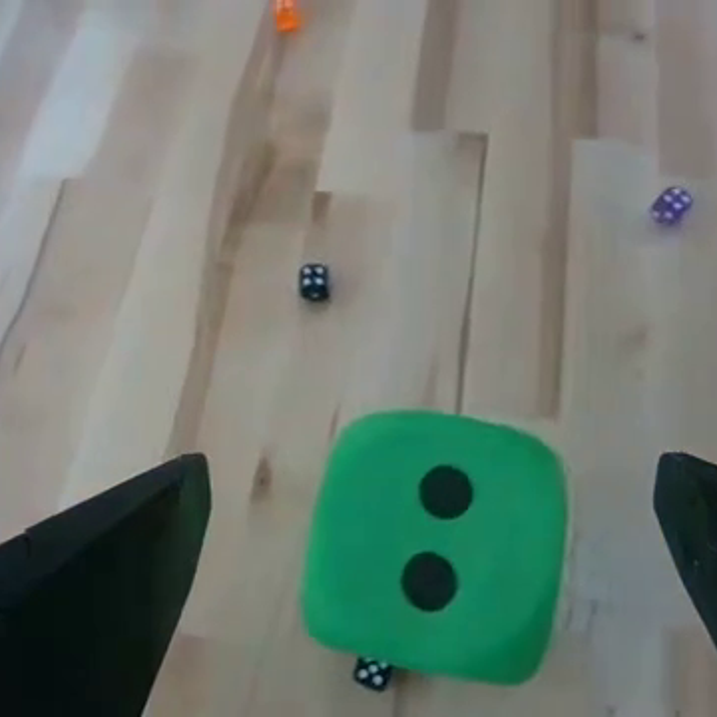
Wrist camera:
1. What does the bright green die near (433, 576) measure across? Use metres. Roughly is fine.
0.08 metres or so.
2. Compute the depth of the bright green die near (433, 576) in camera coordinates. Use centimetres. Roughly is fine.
The camera is 19 centimetres from the bright green die near (433, 576).
